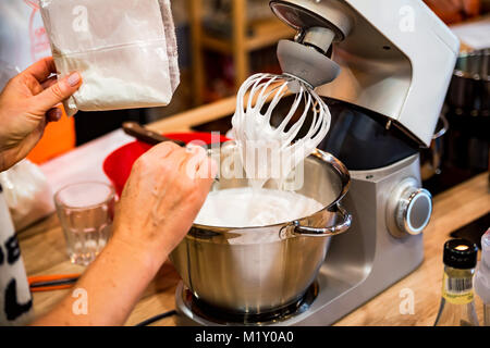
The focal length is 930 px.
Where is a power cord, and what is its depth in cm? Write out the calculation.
Position in the image: (157, 318)
Edges: (135, 325), (175, 311)
Size in the image = sqrt((175 - 135)^2 + (325 - 311)^2) = 42 px
Actual size ≈ 5.5 cm
Distance from the camera = focal length * actual size / size in the image = 930 * 5.5 / 42 = 121.8 cm
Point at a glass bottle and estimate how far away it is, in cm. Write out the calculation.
Position in the image: (457, 285)
Edges: (455, 325), (461, 239)
Size in the image = sqrt((461 - 455)^2 + (325 - 239)^2) = 86 px
Actual size ≈ 9.2 cm
Distance from the camera = focal length * actual size / size in the image = 930 * 9.2 / 86 = 99.5 cm
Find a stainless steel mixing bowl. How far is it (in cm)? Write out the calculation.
Position in the image: (266, 249)
Edges: (194, 295), (348, 184)
Size in the image = sqrt((348 - 194)^2 + (295 - 184)^2) = 190 px
Actual size ≈ 22.3 cm
Distance from the camera = focal length * actual size / size in the image = 930 * 22.3 / 190 = 109.2 cm
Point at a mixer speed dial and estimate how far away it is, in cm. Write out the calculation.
Position in the image: (408, 209)
Edges: (402, 236), (415, 179)
Size in the image = sqrt((415 - 402)^2 + (236 - 179)^2) = 58 px
Actual size ≈ 7.5 cm
Distance from the camera = focal length * actual size / size in the image = 930 * 7.5 / 58 = 120.3 cm
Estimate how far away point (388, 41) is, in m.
1.094
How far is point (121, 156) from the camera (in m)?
1.350
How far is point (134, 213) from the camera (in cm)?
98.8
